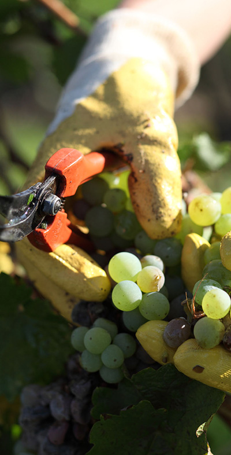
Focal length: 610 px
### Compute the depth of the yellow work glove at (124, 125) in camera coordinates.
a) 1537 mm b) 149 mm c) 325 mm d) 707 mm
c

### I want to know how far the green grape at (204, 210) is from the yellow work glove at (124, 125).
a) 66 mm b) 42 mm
a

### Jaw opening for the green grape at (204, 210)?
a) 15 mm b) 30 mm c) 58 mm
a

